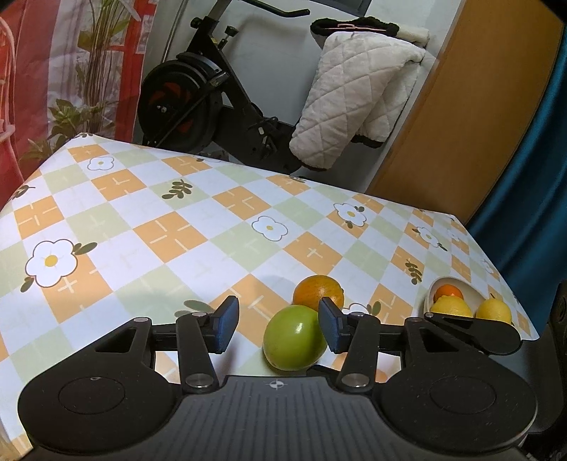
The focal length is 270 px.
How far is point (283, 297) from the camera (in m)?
0.240
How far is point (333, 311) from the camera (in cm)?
12.7
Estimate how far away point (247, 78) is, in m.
1.145
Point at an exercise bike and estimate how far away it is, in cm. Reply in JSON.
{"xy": [184, 114], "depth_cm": 101.1}
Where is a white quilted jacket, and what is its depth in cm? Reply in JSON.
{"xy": [367, 72], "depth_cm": 61.5}
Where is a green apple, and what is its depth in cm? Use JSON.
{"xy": [294, 340], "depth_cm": 16.6}
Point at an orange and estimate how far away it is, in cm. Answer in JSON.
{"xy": [315, 287], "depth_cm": 21.0}
